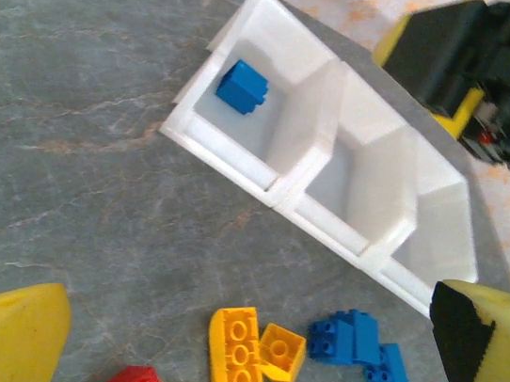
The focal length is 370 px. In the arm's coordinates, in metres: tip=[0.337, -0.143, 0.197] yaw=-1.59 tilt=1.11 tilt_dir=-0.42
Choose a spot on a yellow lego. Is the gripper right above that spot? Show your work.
Yellow lego: pixel (239, 346)
Going straight down, the gripper lands at: (63, 341)
Offset right in the picture ≈ 0.115 m
Offset up in the picture ≈ 0.000 m
Picture right, in the arm's axes = (cos(yaw), sin(yaw)) = (cos(-1.59), sin(-1.59)) = (-0.019, -1.000)
Picture up, in the arm's axes = (-sin(yaw), cos(yaw)) = (1.000, -0.019)
Move = offset right · picture right + offset up · picture up = 0.115 · (-0.019, -1.000) + 0.000 · (1.000, -0.019) = (-0.002, -0.115) m
Goal = tip + move = (0.337, -0.143) + (-0.002, -0.115) = (0.335, -0.258) m
Length of the move = √((-0.002)² + (-0.115)²) = 0.115 m
Lined up (within 0.02 m)? 0.115 ≥ 0.02, so no
